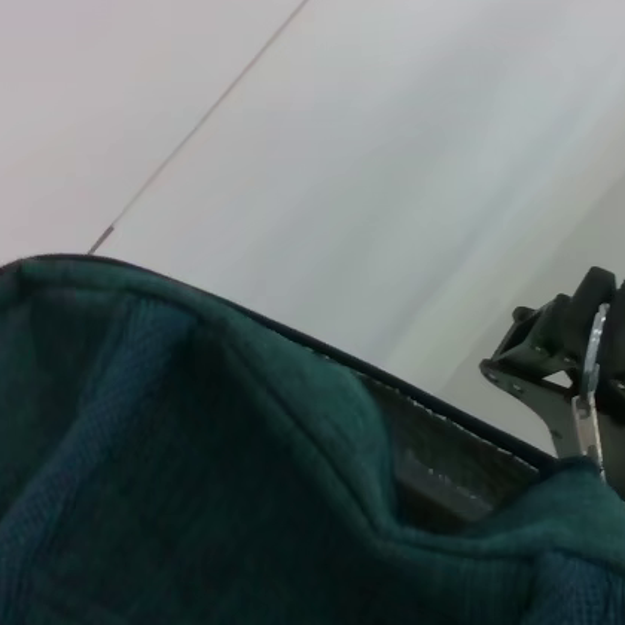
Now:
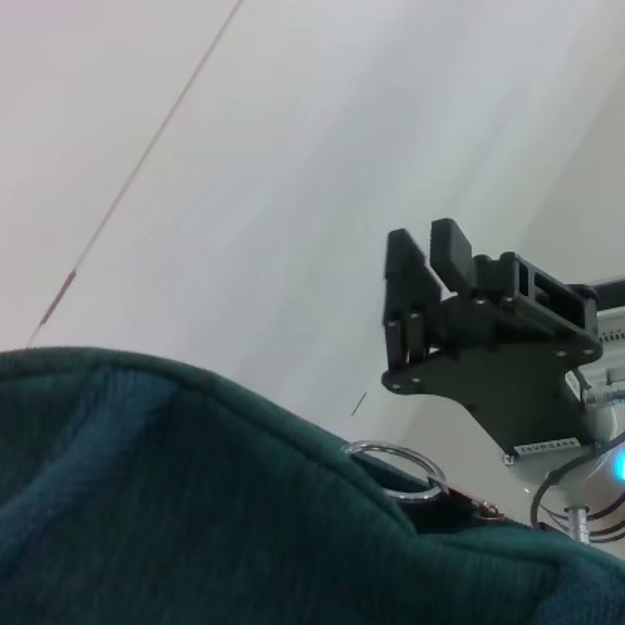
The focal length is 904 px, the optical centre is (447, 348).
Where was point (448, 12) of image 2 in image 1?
[517, 30]
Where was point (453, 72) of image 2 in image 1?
[511, 89]
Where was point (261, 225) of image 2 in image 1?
[300, 211]
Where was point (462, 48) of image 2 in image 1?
[524, 67]
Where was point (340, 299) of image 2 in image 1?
[362, 296]
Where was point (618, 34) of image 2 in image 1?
out of view
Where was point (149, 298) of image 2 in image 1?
[179, 266]
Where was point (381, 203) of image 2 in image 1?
[419, 207]
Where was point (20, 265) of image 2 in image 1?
[61, 214]
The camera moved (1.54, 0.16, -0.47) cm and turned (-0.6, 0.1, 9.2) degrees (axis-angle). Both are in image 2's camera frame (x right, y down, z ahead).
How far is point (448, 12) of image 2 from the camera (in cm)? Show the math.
In image 1: (517, 30)
Lens distortion: small
Without the rotation = (517, 30) rotated by (0.6, -0.1, -9.2) degrees = (463, 12)
Disparity in x = 463 − 448 = 15 px
Pixels from centre = 463 − 447 = 16 px
Depth = (focal length × move right − pixels from centre × move ahead) / disparity = (904 × 1.54 − 16 × (-0.47)) / 15 = (1392.16 − (-7.52)) / 15 = 1399.68 / 15 = 93.3 cm
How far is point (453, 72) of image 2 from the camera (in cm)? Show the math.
In image 1: (511, 89)
Lens distortion: small
Without the rotation = (511, 89) rotated by (0.6, -0.1, -9.2) degrees = (467, 72)
Disparity in x = 467 − 453 = 14 px
Pixels from centre = 467 − 447 = 20 px
Depth = (focal length × move right − pixels from centre × move ahead) / disparity = (904 × 1.54 − 20 × (-0.47)) / 14 = (1392.16 − (-9.4)) / 14 = 1401.56 / 14 = 100.1 cm
